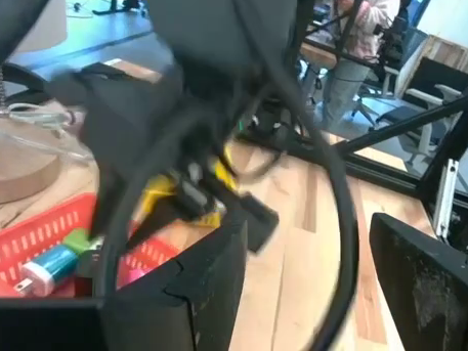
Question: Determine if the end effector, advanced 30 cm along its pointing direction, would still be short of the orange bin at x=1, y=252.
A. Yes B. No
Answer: B.

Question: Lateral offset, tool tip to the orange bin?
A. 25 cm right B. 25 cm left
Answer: B.

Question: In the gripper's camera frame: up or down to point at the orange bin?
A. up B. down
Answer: B.

